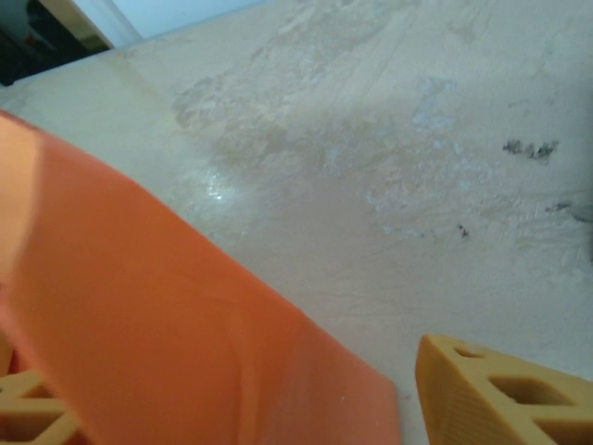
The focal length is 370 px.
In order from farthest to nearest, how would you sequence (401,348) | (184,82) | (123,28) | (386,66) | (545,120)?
(123,28) > (184,82) > (386,66) > (545,120) > (401,348)

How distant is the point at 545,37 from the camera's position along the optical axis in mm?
279

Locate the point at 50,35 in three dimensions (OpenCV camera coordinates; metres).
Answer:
(-1.639, -1.239, 2.432)

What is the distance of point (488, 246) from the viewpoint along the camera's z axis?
22.4 centimetres

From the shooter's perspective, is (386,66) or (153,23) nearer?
(386,66)

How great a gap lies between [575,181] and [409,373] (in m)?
0.156

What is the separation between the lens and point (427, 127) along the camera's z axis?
0.920 feet

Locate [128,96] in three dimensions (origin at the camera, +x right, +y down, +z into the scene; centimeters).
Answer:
(-21.7, -16.1, 47.4)

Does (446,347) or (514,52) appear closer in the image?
(446,347)

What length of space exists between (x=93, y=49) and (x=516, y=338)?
773 mm

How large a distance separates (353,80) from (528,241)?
0.664 feet

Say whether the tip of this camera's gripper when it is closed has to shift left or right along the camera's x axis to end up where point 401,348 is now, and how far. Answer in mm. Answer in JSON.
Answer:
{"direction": "right", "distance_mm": 63}

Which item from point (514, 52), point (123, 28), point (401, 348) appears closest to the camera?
point (401, 348)

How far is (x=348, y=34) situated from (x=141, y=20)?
16.00 inches

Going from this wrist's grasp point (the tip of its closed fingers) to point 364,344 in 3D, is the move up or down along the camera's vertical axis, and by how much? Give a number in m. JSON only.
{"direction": "down", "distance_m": 0.043}

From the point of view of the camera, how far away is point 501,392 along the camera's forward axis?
67 mm

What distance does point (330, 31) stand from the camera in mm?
379

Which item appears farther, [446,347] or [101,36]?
[101,36]

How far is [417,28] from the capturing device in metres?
0.334

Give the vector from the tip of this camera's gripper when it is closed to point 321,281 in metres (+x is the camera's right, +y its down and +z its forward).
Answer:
(0.018, 0.009, 0.161)

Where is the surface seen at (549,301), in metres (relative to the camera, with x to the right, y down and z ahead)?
(0.141, 0.045, 0.199)

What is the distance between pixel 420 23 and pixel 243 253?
26.5 cm

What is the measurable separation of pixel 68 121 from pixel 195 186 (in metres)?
0.291

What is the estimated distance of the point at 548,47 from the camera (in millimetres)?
273

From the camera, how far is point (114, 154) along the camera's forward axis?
0.423 m

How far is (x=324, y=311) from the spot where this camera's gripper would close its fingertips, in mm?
153

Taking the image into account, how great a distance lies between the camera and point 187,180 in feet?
1.164
